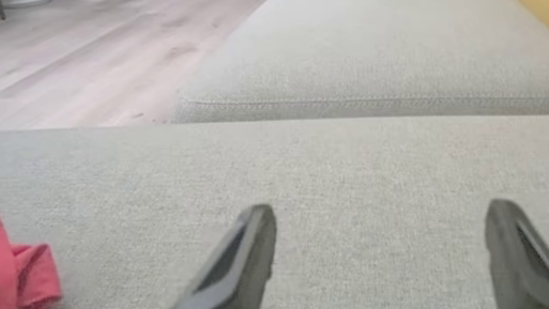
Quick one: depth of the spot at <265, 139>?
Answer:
Roughly 429 millimetres from the viewpoint.
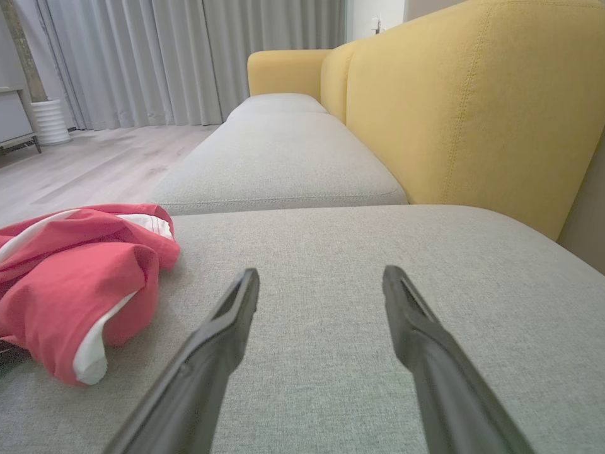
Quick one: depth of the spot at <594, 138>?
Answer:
Roughly 541 millimetres from the viewpoint.
